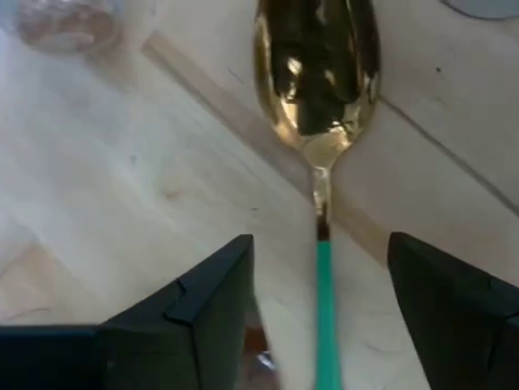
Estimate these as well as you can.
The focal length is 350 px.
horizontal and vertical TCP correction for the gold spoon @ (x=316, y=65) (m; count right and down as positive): [-0.004, -0.054]
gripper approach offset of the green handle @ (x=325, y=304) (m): 0.009
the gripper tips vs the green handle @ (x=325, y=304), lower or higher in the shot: higher
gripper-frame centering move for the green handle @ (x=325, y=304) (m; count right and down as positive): [0.001, 0.026]
